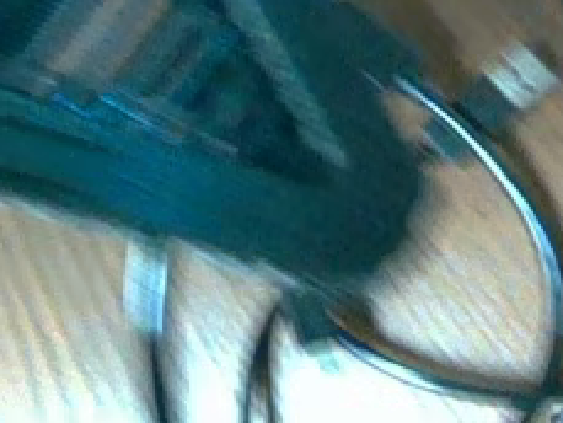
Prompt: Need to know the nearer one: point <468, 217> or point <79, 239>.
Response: Point <468, 217>.

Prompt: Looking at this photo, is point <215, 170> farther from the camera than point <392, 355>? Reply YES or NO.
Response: NO.

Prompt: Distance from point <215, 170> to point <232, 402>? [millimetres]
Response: 146 mm.

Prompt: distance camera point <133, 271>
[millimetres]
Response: 239 mm.

